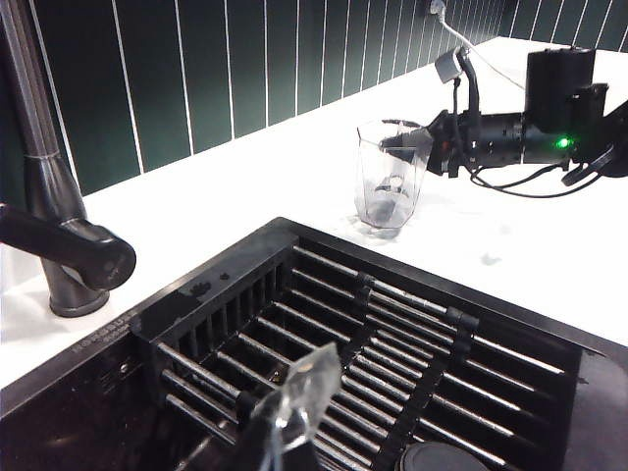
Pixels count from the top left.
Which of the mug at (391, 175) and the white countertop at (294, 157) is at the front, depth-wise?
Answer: the mug
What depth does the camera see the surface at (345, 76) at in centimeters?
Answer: 83.2 centimetres
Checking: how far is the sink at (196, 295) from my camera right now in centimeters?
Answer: 41.4 centimetres
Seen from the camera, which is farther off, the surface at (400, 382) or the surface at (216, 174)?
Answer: the surface at (216, 174)
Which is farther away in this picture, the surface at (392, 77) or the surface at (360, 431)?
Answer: the surface at (392, 77)
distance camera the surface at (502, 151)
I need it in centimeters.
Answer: 47.2 centimetres
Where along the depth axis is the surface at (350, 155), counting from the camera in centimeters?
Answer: 76.4 centimetres
